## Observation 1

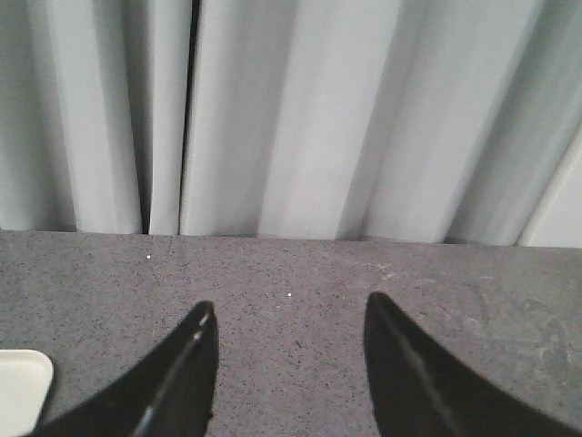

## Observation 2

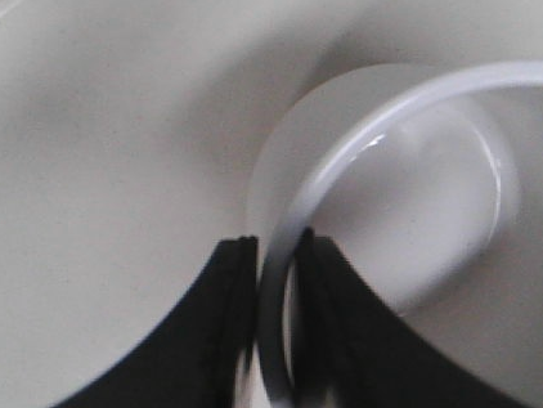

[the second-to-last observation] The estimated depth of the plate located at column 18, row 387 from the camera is 17.2 inches.
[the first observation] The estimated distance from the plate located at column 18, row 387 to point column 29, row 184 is 10.8 inches.
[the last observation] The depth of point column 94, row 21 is 7.6 inches.
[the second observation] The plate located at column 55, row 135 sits 7.7 inches from the camera.
